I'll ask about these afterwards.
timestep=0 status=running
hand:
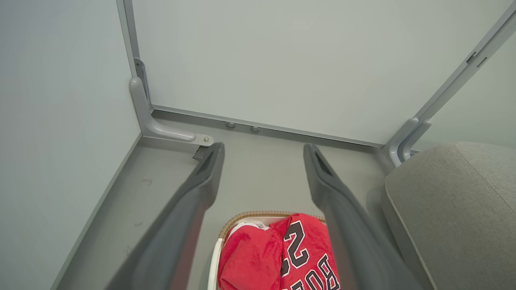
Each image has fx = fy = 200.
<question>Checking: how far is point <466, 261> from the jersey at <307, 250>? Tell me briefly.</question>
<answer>~0.325 m</answer>
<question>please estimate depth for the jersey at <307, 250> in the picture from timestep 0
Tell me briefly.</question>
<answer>Looks like 0.388 m.</answer>
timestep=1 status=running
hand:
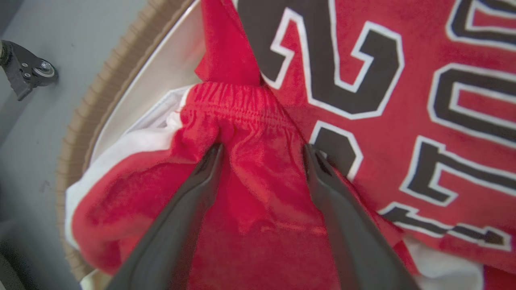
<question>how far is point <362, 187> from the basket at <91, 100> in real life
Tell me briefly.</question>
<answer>0.134 m or so.</answer>
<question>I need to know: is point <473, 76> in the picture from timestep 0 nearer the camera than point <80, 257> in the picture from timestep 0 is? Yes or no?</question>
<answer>no</answer>
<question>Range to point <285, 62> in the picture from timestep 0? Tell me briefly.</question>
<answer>0.574 m, roughly.</answer>
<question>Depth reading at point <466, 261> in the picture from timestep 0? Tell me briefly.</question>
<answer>Point <466, 261> in the picture from timestep 0 sits about 0.364 m away.</answer>
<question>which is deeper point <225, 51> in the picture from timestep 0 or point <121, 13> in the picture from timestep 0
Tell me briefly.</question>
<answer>Point <225, 51> in the picture from timestep 0 is the farther one.</answer>
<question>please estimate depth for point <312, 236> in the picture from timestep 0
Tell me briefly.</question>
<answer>Point <312, 236> in the picture from timestep 0 sits about 0.395 m away.</answer>
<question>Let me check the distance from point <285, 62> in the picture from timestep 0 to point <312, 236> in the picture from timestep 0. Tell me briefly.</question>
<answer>approx 0.457 m</answer>
